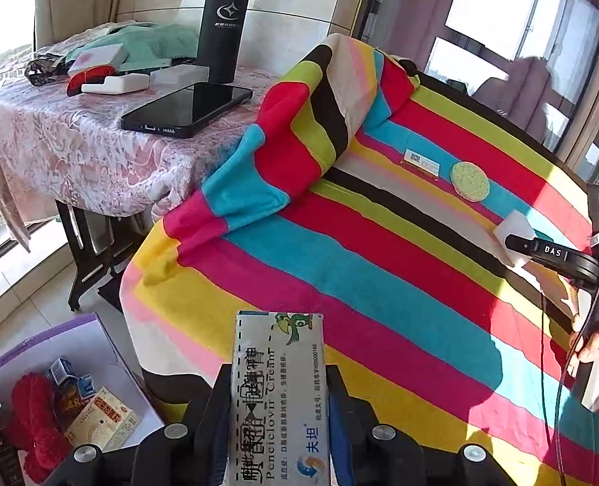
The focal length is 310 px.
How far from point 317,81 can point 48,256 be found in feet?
3.53

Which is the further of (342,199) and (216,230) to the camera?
(342,199)

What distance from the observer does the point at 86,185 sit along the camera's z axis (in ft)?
0.95

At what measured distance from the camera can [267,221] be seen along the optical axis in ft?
0.91

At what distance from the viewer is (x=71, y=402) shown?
0.26 m

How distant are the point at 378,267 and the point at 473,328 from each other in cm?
10.9

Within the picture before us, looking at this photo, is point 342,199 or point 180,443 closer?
point 180,443

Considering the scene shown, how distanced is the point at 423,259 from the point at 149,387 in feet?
0.99

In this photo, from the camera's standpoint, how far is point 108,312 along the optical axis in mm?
830

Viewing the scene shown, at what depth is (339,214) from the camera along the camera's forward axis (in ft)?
1.04

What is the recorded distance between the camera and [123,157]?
0.795ft

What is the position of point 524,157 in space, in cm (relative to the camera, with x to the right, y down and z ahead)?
(42.8, -18.3, 46.3)

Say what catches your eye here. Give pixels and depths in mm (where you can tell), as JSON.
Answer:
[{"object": "dark phone", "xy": [187, 108], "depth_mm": 269}, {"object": "pink lace cloth", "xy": [72, 158]}, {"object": "black flask", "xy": [227, 23]}]

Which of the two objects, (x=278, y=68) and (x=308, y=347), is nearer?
(x=308, y=347)

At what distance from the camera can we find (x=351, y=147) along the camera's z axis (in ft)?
1.56

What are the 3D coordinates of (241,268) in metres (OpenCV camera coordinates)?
(-0.043, 0.019, 0.229)

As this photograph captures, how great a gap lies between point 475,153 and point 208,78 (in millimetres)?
475

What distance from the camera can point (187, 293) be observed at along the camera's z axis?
19.9cm
